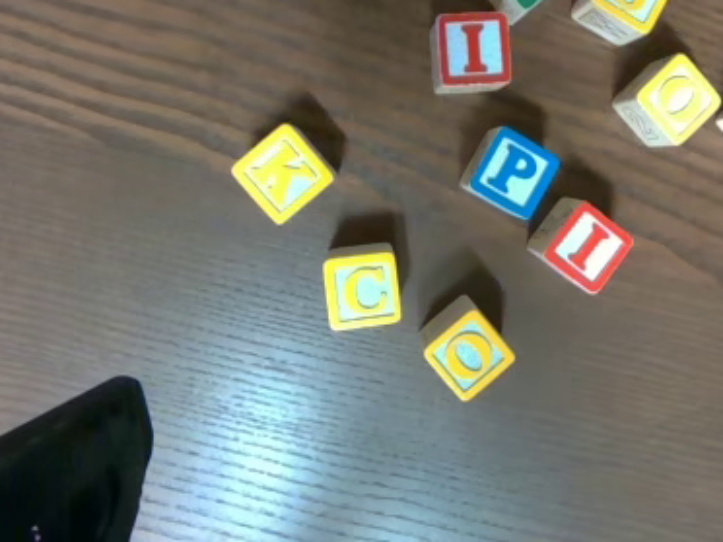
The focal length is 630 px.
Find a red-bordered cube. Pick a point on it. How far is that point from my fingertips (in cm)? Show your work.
Where the fingertips would meet: at (445, 416), depth ≈ 9.5 cm
Red-bordered cube: at (471, 45), depth ≈ 26.0 cm
Forward = object depth - fingertip depth = 26.0 - 9.5 = 16.5 cm
Right of the fingertips ≈ 0.9 cm
Down from the fingertips ≈ -9.5 cm
Distance = sqrt(forward^2 + right^2 + down^2) = sqrt(16.5^2 + 0.9^2 + (-9.5)^2) = 19.1 cm
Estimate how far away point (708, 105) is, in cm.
27.5
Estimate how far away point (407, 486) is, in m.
0.295
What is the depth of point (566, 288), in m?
0.301
